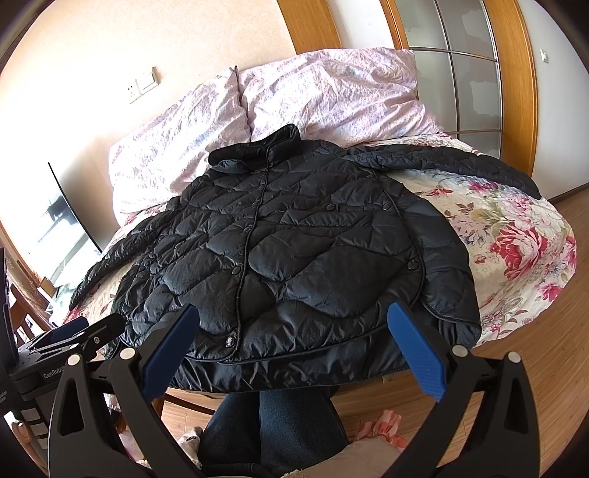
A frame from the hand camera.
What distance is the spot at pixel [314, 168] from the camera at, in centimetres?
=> The camera is 48.6 cm from the spot at pixel [314, 168].
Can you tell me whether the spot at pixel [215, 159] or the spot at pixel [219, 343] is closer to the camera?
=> The spot at pixel [219, 343] sits closer.
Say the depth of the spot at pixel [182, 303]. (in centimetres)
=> Maybe 28.9 cm.
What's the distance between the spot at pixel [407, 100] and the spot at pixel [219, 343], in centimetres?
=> Around 71.6 cm, point to point.
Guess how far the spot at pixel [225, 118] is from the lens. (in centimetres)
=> I'd estimate 58.6 cm.
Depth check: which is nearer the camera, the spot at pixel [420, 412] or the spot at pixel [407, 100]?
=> The spot at pixel [407, 100] is closest.
